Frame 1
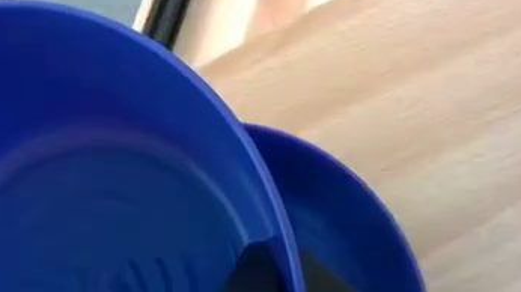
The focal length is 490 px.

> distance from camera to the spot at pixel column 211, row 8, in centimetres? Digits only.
39.6
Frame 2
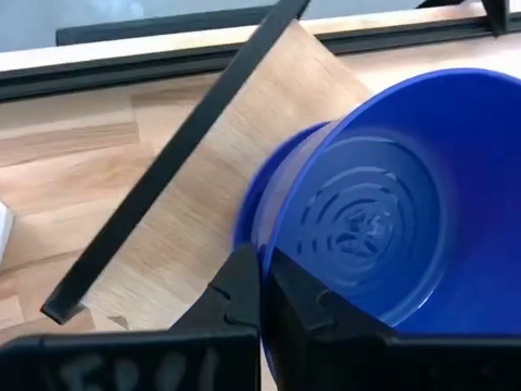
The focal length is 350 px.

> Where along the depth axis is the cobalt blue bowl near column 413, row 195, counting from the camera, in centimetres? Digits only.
16.0
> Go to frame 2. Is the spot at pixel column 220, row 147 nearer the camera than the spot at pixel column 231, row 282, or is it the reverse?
spot at pixel column 231, row 282
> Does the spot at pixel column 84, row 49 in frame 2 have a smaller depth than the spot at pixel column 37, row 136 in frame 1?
no
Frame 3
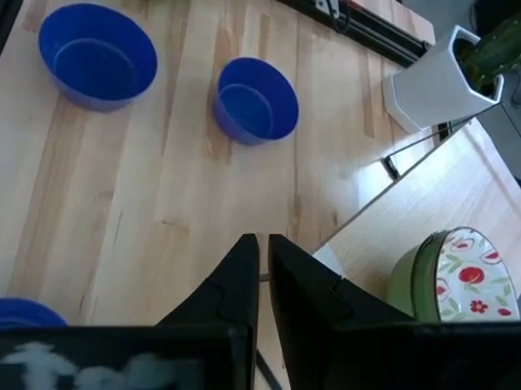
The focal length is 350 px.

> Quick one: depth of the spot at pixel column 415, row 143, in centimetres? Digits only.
68.1
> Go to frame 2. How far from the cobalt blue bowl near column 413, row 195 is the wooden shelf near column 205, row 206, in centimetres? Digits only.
10.2
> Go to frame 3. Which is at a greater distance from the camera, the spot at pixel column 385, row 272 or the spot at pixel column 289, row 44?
spot at pixel column 289, row 44
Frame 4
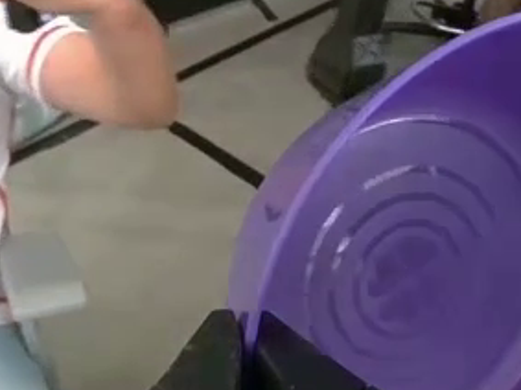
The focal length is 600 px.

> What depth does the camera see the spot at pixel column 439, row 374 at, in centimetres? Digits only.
15.7
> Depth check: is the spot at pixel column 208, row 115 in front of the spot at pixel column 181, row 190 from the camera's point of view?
no
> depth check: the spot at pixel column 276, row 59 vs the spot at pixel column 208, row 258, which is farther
spot at pixel column 276, row 59
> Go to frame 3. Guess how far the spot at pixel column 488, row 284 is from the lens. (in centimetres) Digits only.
31.8
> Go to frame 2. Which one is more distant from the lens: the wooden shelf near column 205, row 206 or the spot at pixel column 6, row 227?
spot at pixel column 6, row 227
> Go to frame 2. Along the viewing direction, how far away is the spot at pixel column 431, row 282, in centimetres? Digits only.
16.8
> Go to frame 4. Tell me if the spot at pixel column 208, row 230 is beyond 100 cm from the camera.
yes
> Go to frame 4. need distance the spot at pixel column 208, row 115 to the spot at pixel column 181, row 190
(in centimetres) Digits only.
50.2
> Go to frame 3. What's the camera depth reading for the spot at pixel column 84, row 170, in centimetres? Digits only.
36.1
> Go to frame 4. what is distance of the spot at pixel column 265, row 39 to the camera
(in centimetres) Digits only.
295.4
